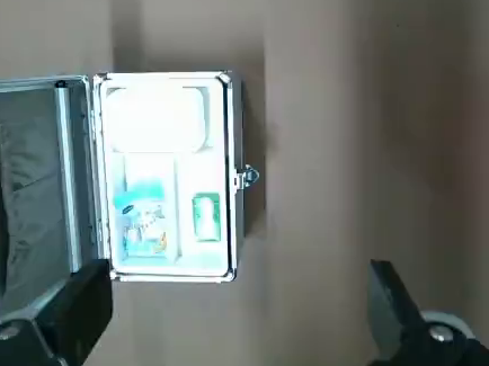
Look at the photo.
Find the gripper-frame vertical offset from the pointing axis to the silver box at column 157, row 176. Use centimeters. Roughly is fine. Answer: down by 6
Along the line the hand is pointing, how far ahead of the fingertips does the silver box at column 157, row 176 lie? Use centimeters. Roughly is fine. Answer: 38
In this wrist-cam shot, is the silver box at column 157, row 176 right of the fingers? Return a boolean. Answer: false
